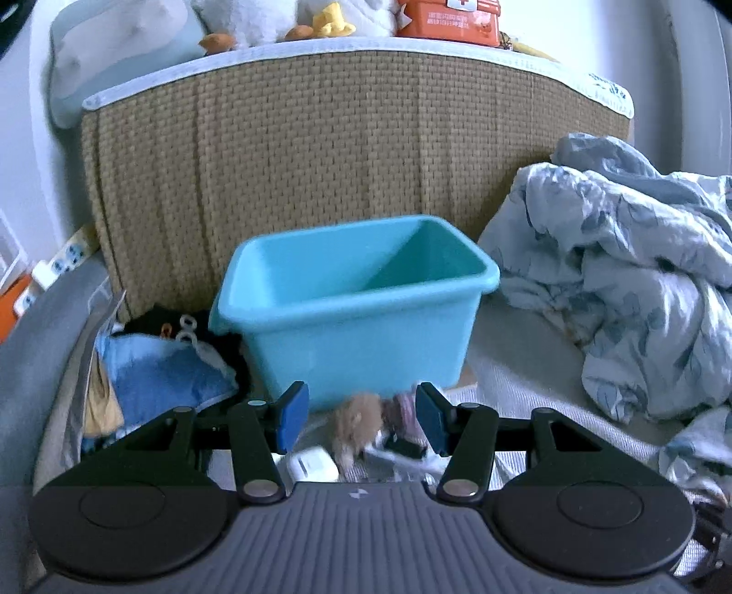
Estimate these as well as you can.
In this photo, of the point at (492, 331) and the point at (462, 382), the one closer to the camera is the point at (462, 382).
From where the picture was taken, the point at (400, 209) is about 51.8 cm away.
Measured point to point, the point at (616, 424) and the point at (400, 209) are 43.0 cm apart.
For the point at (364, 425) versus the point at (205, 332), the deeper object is the point at (205, 332).
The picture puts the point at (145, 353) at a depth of 34.9 cm.
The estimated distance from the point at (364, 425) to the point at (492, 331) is 25.7 cm.
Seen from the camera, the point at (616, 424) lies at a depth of 29.1 cm.
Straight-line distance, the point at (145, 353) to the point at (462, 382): 38.2 cm.
